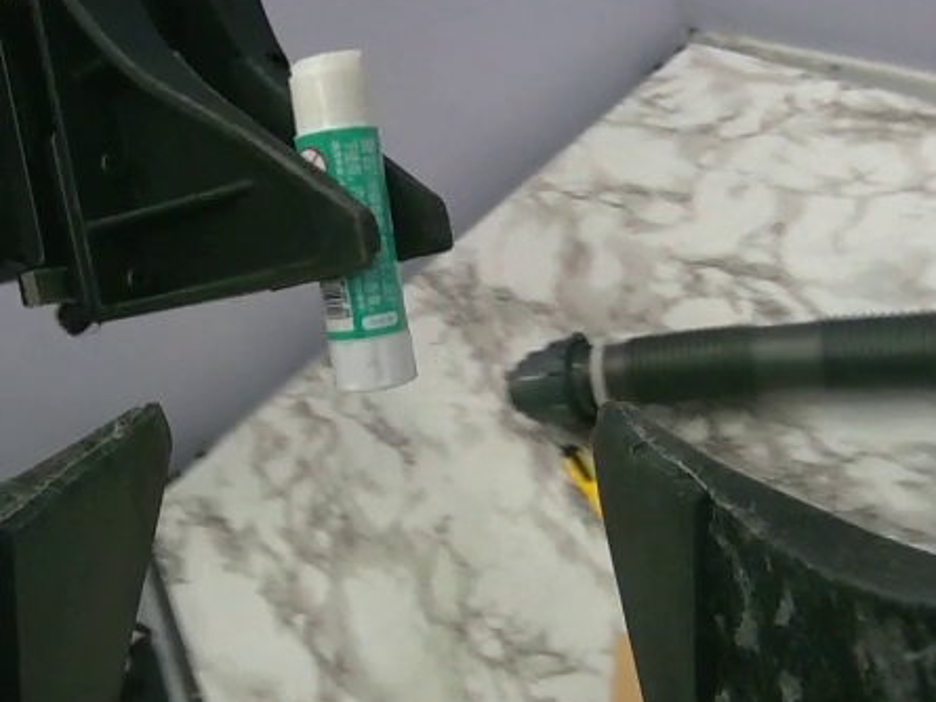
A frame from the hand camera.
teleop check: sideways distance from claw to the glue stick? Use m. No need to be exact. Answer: left: 0.01
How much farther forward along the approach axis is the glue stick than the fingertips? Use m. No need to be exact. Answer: 0.07
